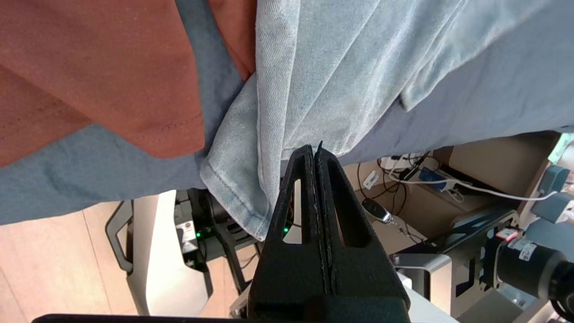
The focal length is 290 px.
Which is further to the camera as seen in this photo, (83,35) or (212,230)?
(212,230)

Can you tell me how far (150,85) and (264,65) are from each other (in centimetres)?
8.5

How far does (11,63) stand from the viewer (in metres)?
0.156

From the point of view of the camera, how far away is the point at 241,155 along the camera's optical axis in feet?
0.890

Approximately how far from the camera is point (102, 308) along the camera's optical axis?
3.303 ft

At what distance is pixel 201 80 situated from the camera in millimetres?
249

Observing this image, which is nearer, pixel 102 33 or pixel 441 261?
pixel 102 33

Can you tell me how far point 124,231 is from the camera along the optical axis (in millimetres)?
726

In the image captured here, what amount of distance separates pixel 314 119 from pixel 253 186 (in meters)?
0.093

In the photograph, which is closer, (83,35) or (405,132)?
(83,35)

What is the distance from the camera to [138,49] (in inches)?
7.62

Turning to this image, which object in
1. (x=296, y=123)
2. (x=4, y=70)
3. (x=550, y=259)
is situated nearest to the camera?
(x=4, y=70)

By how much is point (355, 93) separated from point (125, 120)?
215 mm

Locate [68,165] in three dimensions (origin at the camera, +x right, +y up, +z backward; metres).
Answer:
(-0.181, 0.001, -0.238)

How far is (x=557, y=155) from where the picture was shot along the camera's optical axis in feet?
3.407

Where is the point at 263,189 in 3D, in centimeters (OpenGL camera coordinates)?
(-2.4, -2.3, -28.0)

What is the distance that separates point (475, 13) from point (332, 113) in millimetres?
245

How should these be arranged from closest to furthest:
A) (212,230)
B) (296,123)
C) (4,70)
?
(4,70) < (296,123) < (212,230)

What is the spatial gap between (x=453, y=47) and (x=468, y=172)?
3.797 ft

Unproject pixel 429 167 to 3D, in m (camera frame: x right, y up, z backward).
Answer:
(0.747, -0.006, -1.544)

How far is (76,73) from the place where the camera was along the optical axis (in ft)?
0.576

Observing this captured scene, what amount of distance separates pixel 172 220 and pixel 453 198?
1370 mm

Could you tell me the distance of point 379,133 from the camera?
416 millimetres
